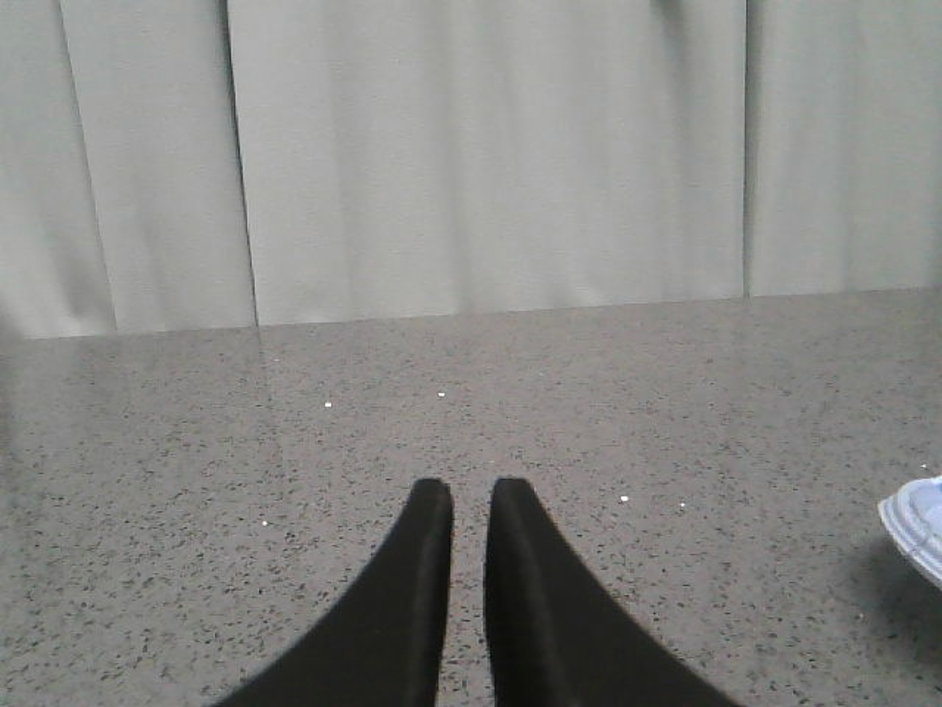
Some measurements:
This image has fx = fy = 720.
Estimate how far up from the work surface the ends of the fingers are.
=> The tips are 11 cm up.
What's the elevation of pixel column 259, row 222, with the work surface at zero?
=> Its height is 9 cm.
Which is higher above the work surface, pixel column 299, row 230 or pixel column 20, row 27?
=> It's pixel column 20, row 27.
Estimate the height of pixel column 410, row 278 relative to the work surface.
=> Its height is 3 cm.
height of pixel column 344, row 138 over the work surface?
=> It's 16 cm up.
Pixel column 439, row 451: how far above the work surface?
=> Its height is 0 cm.
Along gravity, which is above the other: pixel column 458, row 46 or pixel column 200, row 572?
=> Pixel column 458, row 46 is higher.
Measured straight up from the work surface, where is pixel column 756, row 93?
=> Its height is 17 cm.
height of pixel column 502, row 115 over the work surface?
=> Its height is 17 cm.
